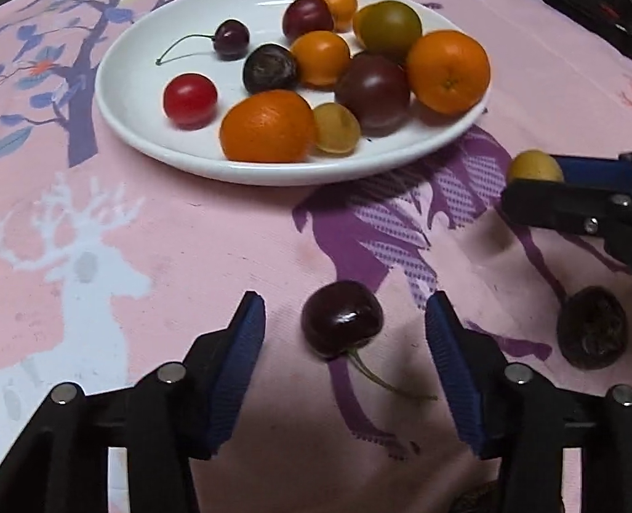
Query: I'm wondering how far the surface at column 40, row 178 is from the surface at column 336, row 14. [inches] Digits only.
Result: 9.6
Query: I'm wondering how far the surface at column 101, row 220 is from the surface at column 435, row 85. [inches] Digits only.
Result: 7.2
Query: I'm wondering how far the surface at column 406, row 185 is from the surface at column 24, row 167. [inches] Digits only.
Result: 9.4
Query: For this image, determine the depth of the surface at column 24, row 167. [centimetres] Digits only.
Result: 18.8
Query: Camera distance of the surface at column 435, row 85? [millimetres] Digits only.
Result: 165
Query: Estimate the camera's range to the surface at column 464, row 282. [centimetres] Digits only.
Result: 16.1
